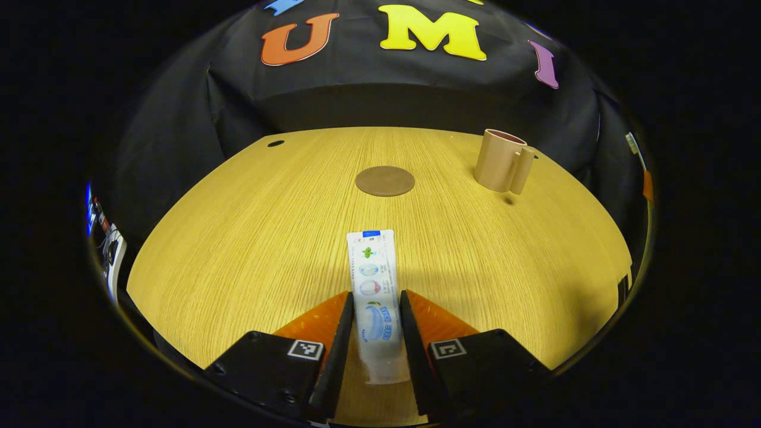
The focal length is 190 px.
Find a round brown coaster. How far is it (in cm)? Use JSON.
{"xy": [384, 181], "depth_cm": 31.3}
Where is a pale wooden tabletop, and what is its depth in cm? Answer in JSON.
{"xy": [250, 238], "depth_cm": 21.0}
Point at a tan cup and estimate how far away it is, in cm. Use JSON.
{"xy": [502, 160], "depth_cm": 24.2}
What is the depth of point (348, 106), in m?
0.508
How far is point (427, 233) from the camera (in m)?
0.222
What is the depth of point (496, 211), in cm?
25.3
